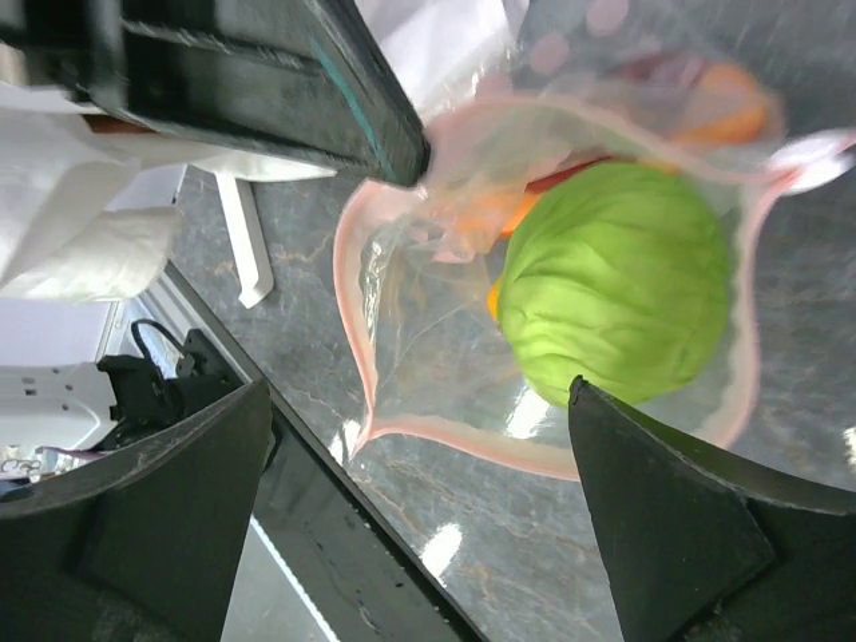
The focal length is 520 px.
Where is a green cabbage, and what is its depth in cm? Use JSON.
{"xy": [613, 288], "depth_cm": 17.8}
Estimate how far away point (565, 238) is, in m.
0.19
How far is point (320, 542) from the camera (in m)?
0.50
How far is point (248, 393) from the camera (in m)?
0.13
